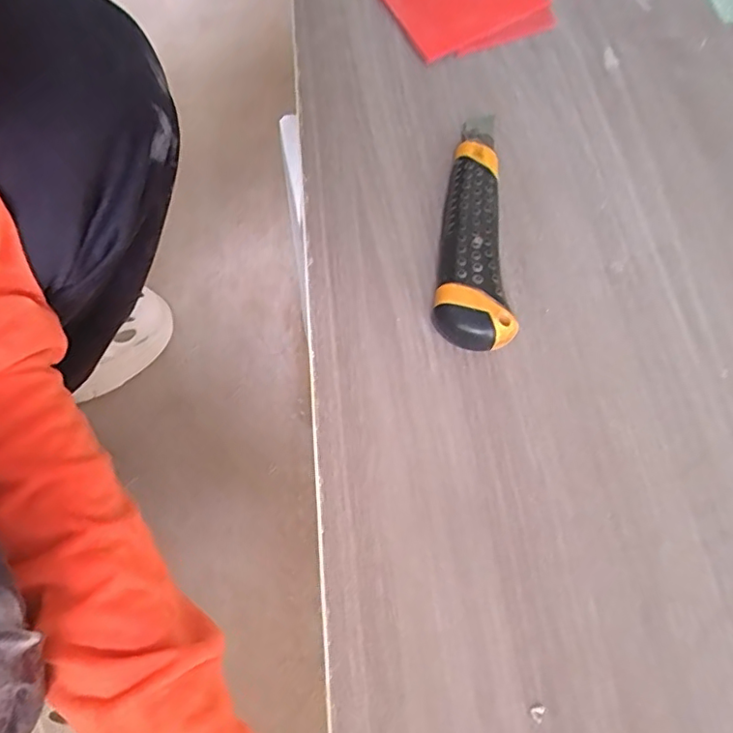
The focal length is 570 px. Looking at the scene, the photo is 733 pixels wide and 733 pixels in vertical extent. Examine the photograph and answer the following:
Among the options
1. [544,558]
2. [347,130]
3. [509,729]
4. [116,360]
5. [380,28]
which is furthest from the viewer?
[116,360]

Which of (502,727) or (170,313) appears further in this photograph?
(170,313)

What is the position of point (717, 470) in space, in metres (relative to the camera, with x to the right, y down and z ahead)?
(0.168, 0.050, 0.273)

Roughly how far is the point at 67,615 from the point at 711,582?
28.2 centimetres

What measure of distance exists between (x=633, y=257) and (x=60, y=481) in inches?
12.84

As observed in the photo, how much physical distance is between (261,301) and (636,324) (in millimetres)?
449

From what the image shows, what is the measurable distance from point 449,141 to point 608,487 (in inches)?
9.21

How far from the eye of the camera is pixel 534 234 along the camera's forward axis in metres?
0.336

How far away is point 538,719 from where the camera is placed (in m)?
0.225

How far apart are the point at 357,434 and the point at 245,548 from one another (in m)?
0.324

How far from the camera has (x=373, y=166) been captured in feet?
1.170

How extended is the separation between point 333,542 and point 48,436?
0.482ft

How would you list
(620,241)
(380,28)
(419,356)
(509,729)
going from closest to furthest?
(509,729), (419,356), (620,241), (380,28)

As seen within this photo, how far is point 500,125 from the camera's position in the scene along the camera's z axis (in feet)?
1.225

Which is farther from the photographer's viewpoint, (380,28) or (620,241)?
(380,28)

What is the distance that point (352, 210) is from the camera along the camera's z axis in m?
0.340

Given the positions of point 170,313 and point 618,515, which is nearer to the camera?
point 618,515

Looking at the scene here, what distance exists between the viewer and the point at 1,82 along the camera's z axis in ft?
0.813

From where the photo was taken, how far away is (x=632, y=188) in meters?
0.358

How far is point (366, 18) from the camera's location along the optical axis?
42.4 cm

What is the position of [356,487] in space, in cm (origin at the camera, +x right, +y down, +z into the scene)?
(-0.5, 5.7, 26.5)

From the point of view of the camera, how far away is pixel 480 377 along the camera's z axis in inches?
11.56

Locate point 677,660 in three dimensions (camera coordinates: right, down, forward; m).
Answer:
(0.129, 0.123, 0.236)
